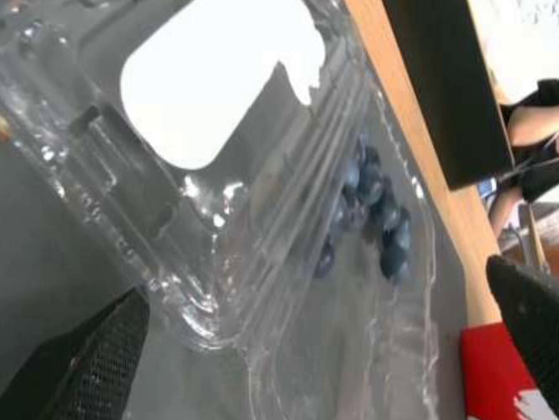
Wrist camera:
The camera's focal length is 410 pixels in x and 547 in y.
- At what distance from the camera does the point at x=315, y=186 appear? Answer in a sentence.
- From the viewpoint of this photo, the point at x=315, y=186 is 24.1 centimetres away.
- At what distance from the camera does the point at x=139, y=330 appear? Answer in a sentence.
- From the viewpoint of this photo, the point at x=139, y=330 is 11.5 centimetres away.
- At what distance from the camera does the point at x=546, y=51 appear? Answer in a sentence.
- From the viewpoint of this photo, the point at x=546, y=51 is 236.6 centimetres away.
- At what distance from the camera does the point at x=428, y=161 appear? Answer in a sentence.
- From the viewpoint of this photo, the point at x=428, y=161 is 47.0 centimetres away.
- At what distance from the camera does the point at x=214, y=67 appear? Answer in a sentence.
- From the viewpoint of this photo, the point at x=214, y=67 is 19.2 centimetres away.
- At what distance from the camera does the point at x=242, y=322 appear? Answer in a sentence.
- From the viewpoint of this photo, the point at x=242, y=322 is 16.7 centimetres away.
